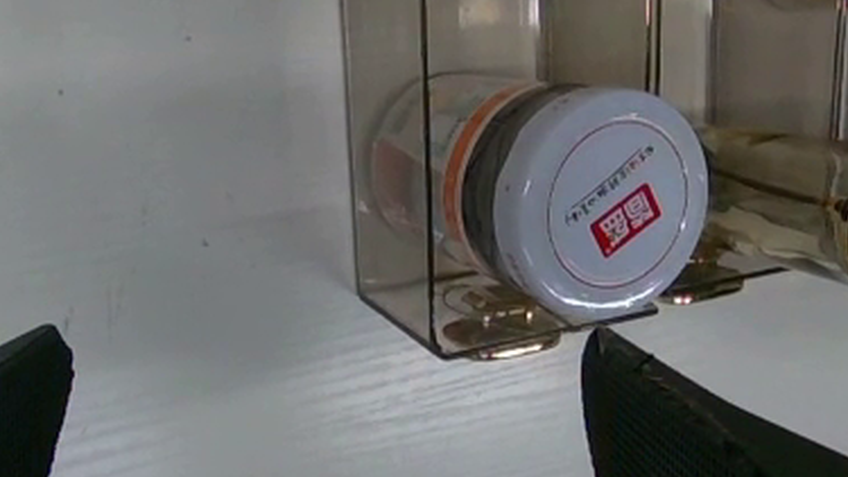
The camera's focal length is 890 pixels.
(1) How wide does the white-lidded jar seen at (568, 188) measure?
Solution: 2.1 in
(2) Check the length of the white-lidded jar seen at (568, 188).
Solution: 4.0 in
